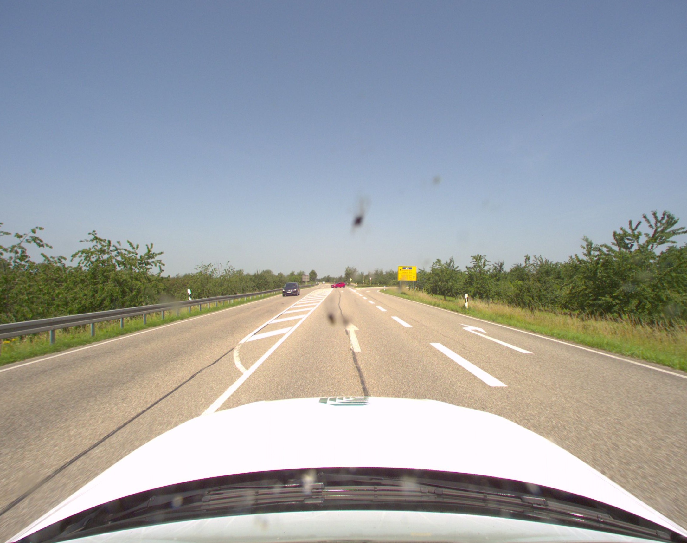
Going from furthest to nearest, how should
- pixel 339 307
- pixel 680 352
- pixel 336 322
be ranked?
1. pixel 339 307
2. pixel 336 322
3. pixel 680 352

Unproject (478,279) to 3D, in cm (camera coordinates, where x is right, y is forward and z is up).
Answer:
(1654, 3795, -101)

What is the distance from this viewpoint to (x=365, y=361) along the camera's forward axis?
6.06 m

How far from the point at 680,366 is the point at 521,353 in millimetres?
2600

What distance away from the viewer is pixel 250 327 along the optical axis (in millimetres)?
11198

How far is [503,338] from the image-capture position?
890 cm

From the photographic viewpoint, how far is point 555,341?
8490mm

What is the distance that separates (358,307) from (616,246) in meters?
19.4

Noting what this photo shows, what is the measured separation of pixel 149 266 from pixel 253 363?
21559mm

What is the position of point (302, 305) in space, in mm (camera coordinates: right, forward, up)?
(-3014, 22015, -2427)

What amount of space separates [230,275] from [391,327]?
110 feet

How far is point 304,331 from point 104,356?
5182 millimetres

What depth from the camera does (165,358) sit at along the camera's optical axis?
660 centimetres

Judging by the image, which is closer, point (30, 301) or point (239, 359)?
point (239, 359)

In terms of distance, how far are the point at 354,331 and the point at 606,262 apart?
2025 centimetres

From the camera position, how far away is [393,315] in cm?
1502

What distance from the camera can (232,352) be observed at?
22.6 ft

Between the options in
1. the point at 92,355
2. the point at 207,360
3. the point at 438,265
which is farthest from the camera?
the point at 438,265

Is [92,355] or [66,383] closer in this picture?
[66,383]

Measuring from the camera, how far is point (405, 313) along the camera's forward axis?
15703 mm

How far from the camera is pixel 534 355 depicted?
6.63 metres

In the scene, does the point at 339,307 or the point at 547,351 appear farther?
the point at 339,307

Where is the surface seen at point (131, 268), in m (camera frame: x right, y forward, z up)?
(-14.74, 21.10, 0.22)
